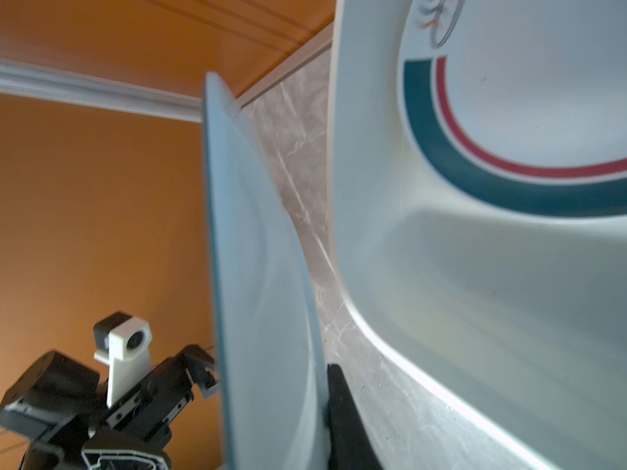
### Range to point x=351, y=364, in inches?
approx. 13.6in

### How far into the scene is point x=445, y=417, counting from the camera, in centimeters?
approx. 24.7cm

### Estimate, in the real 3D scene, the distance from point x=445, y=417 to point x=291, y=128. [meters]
approx. 0.391m

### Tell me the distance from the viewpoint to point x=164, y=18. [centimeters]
approx. 35.4cm

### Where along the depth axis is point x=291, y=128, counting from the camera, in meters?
approx. 0.418m

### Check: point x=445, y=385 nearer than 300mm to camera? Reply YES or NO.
YES

